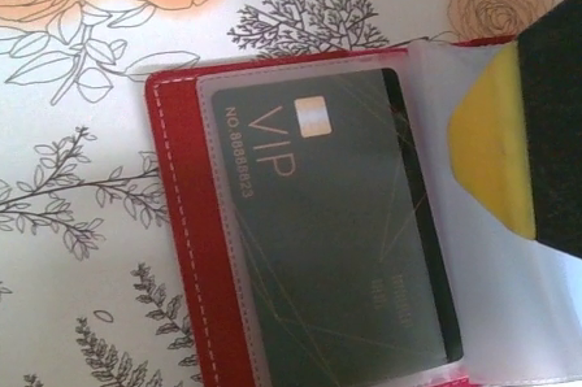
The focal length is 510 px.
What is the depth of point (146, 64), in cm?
14.1
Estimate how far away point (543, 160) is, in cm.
8.6
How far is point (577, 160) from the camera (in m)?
0.082
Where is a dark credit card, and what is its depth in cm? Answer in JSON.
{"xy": [352, 298], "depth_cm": 13.6}
